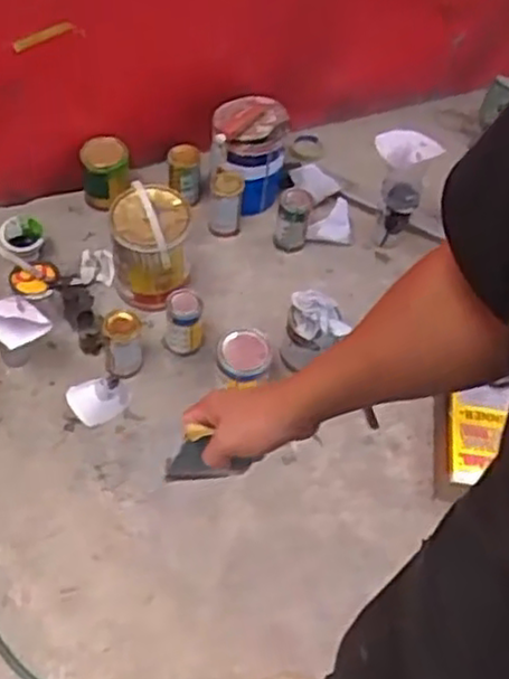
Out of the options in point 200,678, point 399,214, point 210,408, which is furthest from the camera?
point 399,214

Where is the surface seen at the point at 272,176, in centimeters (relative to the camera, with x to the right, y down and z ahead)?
(3.9, -36.4, 179.5)

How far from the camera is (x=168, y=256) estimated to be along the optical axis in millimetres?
1520

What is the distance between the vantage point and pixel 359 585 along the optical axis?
1381 mm

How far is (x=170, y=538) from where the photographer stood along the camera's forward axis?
1415 millimetres

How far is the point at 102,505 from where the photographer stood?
142.3 cm

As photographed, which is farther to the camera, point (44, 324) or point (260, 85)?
point (260, 85)

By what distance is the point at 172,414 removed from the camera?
1.532 metres

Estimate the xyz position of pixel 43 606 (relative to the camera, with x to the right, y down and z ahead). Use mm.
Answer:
(-348, 440, 1310)

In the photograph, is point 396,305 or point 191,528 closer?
point 396,305

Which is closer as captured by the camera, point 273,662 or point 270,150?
point 273,662

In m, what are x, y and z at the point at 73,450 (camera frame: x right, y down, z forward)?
(-0.334, 0.204, 1.463)

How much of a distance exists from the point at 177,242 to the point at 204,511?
50.5cm

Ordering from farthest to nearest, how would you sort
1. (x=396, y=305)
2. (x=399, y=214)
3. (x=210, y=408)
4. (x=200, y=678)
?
(x=399, y=214)
(x=200, y=678)
(x=210, y=408)
(x=396, y=305)

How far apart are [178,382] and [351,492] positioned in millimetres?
389

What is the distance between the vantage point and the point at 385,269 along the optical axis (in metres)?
1.781

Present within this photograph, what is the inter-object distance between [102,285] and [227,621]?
0.723 m

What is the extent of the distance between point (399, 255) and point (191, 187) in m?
0.486

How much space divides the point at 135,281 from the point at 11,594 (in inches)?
23.90

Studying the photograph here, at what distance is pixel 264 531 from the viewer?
143.9cm

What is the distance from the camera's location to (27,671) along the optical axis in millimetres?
1237

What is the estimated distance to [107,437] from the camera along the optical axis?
4.886ft

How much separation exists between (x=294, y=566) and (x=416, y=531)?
243mm
